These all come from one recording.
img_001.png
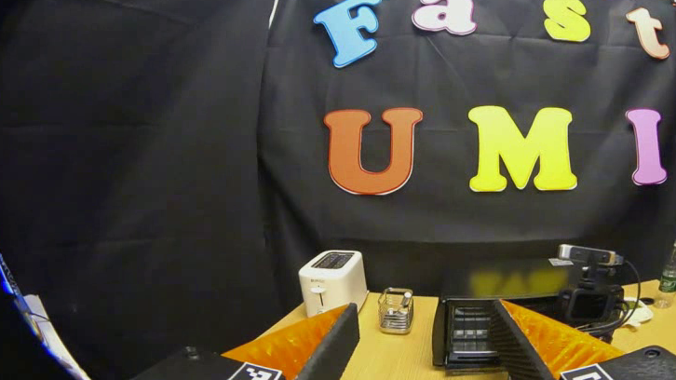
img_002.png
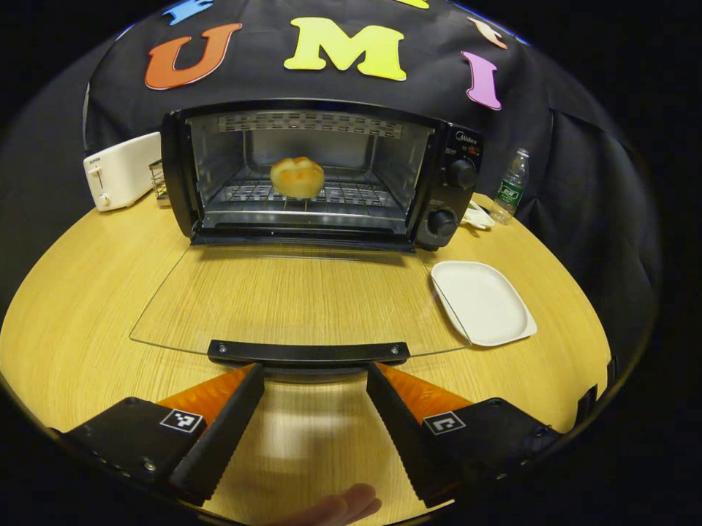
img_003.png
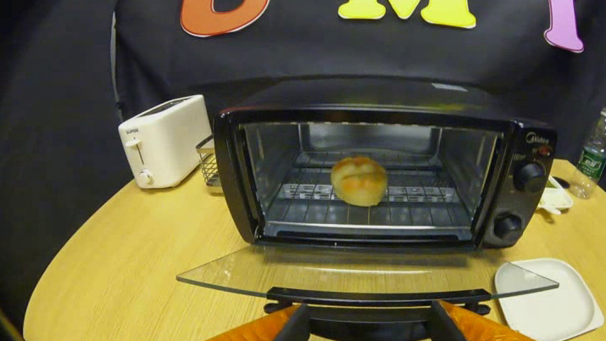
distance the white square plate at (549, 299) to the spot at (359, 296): 23.7 centimeters
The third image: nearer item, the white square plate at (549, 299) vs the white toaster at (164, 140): the white square plate
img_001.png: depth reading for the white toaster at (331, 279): 60.2 centimeters
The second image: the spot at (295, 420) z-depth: 12.1 centimeters
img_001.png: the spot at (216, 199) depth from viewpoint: 80.6 centimeters
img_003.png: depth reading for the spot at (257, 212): 28.7 centimeters
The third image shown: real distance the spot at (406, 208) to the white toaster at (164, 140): 41.2 centimeters
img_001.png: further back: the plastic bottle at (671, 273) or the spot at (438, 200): the spot at (438, 200)
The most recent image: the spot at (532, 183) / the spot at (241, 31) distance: 66.1 centimeters
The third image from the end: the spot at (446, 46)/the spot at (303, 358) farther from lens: the spot at (446, 46)
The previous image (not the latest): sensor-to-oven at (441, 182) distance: 21.6 centimeters
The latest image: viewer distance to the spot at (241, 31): 56.7 centimeters
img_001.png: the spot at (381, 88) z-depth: 87.3 centimeters
